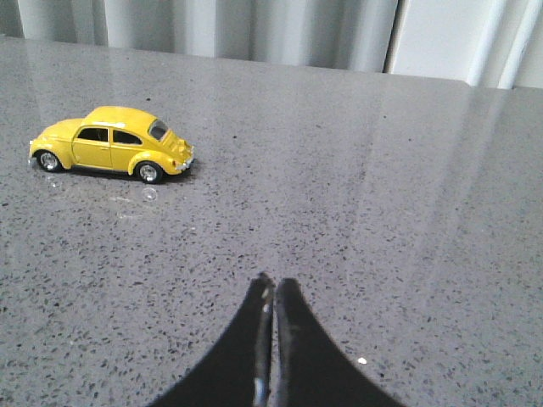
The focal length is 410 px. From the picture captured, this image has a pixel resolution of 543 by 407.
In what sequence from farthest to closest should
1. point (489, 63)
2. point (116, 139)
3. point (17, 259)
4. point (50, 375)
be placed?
1. point (489, 63)
2. point (116, 139)
3. point (17, 259)
4. point (50, 375)

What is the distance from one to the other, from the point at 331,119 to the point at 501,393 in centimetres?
31.3

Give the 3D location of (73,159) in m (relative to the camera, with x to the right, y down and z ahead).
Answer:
(-0.138, -0.024, 0.286)

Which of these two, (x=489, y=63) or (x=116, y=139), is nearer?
(x=116, y=139)

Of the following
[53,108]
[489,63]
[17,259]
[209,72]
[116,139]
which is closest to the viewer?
[17,259]

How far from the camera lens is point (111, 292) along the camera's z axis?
200mm

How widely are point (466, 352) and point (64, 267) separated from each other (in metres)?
0.20

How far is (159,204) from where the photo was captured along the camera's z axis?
269 millimetres

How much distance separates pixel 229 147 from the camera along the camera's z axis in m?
0.35

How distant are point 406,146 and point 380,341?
24.5cm

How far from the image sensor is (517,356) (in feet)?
0.62

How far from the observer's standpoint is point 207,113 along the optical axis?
41.9cm

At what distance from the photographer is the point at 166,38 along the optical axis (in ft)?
2.04

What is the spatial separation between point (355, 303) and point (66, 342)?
13.1 centimetres

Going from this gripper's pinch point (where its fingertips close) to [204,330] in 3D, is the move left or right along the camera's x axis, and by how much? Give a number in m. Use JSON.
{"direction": "left", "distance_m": 0.032}

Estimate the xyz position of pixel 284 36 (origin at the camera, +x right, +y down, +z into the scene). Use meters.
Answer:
(0.015, -0.236, 0.621)

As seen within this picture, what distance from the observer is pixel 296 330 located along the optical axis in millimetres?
84

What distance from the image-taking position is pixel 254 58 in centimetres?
65.4

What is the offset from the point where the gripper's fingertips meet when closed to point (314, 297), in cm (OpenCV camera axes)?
(1.9, 2.0, 9.3)

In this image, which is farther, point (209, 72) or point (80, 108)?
point (209, 72)

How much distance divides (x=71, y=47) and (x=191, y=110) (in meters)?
0.28

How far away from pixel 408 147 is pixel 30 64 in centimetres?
44.3

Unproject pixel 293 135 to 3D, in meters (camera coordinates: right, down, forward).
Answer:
(0.017, -0.056, 0.392)

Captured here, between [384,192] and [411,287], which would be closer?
[411,287]

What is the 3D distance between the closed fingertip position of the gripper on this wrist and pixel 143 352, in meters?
0.09

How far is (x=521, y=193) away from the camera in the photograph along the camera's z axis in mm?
331

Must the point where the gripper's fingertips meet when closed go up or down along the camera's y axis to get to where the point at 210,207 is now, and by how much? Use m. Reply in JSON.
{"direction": "up", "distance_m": 0.023}
